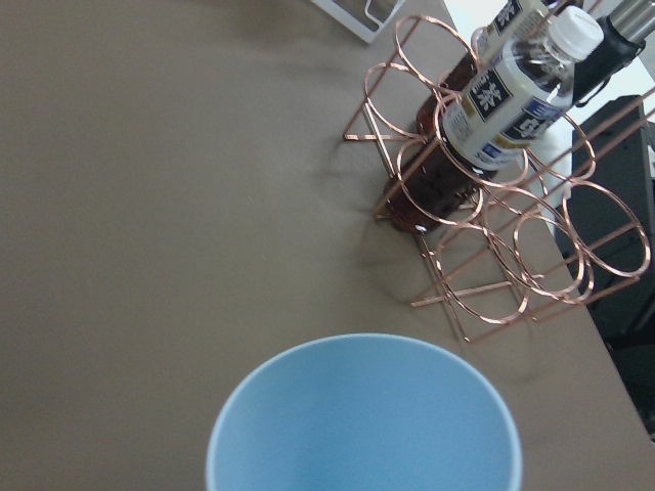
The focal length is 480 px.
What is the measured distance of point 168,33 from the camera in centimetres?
47.0

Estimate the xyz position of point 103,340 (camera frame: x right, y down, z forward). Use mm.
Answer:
(-159, 65, 337)

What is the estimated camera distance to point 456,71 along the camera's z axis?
0.56 metres

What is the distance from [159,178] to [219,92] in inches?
4.67

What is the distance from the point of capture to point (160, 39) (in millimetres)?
463

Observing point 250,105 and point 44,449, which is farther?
point 250,105

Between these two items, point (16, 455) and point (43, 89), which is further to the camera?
point (43, 89)

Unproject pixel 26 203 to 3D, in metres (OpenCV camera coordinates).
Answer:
(-0.222, -0.033, 0.349)

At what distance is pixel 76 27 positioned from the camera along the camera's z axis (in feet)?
1.41

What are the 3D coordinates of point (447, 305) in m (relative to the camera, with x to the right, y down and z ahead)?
(0.121, 0.058, 0.481)

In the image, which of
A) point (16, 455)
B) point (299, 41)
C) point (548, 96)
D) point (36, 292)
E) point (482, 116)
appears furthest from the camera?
point (299, 41)

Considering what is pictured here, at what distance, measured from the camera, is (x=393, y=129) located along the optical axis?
0.54 meters

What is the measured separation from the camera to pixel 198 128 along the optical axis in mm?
439

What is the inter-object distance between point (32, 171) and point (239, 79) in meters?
0.22

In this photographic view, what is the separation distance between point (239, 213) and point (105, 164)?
11.5cm

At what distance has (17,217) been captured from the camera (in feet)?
1.12

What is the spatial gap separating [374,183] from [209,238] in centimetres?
19.2

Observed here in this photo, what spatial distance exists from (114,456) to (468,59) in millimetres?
524

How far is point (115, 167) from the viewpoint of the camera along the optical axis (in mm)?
390

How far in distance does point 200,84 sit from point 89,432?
318 mm

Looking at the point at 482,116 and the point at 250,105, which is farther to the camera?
the point at 250,105

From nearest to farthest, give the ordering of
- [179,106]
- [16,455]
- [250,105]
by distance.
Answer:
[16,455]
[179,106]
[250,105]

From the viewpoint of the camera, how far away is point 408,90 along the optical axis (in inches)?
23.13
